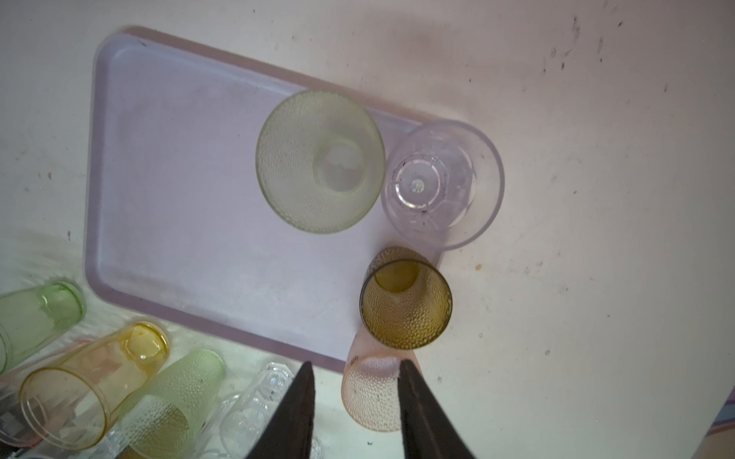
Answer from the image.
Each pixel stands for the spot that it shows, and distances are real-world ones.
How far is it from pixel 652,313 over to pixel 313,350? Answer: Around 380 mm, point to point.
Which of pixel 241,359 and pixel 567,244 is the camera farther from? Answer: That would be pixel 241,359.
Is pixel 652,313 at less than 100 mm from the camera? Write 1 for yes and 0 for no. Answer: 0
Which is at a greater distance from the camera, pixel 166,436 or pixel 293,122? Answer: Pixel 166,436 is deeper.
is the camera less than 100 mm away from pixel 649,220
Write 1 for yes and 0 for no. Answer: 0
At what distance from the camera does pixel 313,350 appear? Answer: About 308 mm from the camera.
